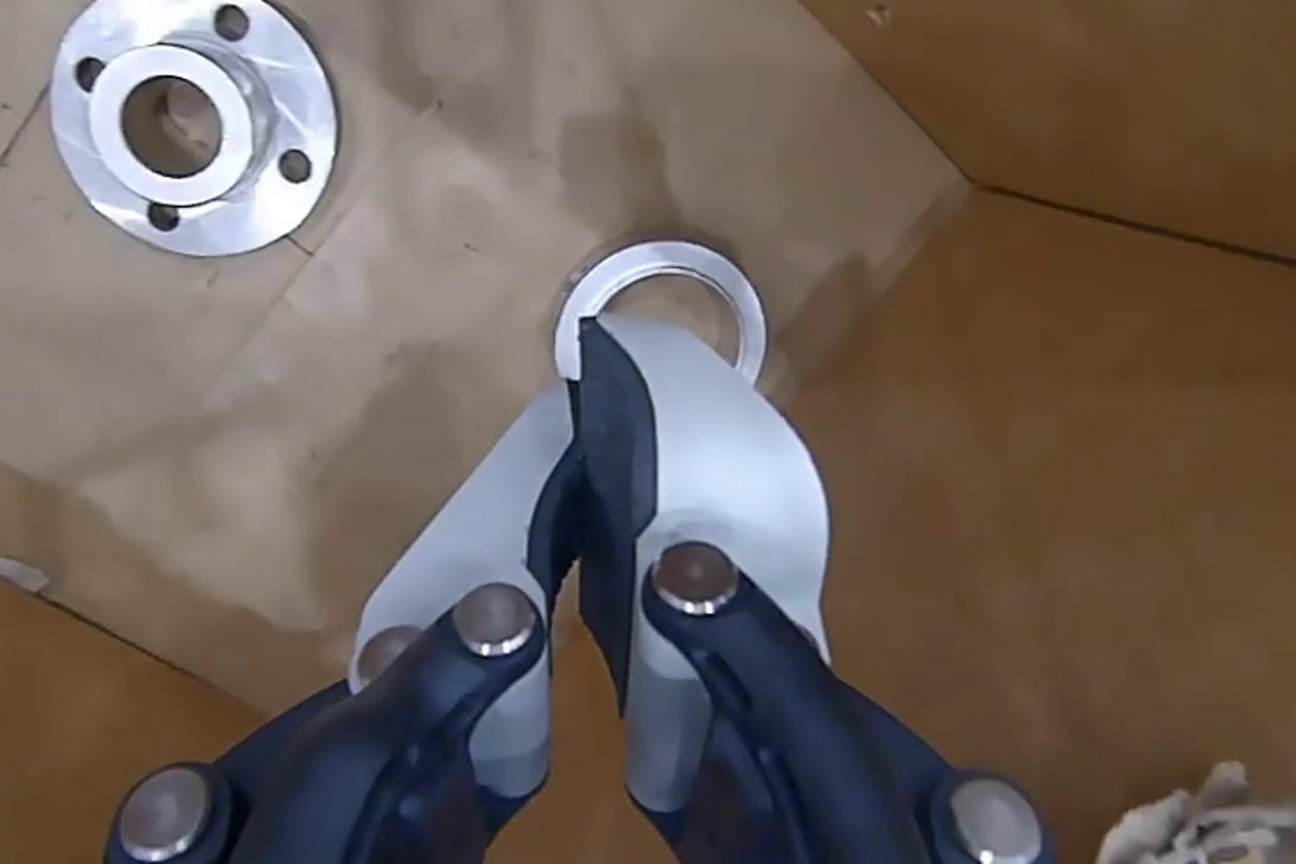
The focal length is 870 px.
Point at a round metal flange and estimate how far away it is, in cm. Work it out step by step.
Pixel: (188, 95)
Opposite edges: (51, 114), (335, 114)
Size in pixels = 335 − 51 = 284 px
Actual size ≈ 5.7 cm
Depth = focal length × actual size / size in pixels = 870 × 5.7 / 284 = 17.5 cm
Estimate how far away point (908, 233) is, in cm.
21.9
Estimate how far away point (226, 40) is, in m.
0.176
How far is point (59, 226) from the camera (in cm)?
18.6
